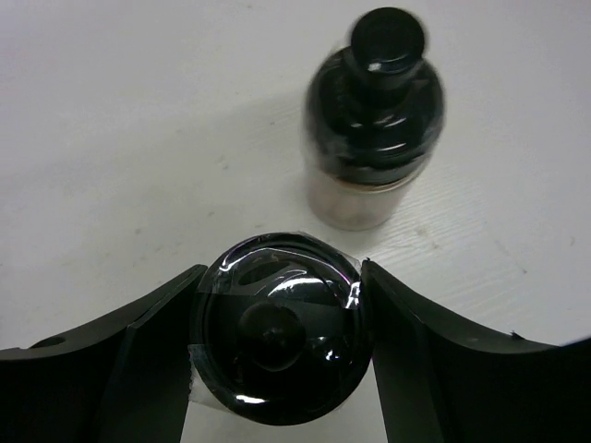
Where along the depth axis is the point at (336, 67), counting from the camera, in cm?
14 cm

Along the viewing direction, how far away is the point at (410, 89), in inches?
5 in

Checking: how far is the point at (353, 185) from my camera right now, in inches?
6 in

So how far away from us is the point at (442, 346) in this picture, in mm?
65 mm

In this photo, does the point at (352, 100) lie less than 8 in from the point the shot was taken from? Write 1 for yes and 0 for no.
1

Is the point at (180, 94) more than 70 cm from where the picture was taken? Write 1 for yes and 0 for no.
0

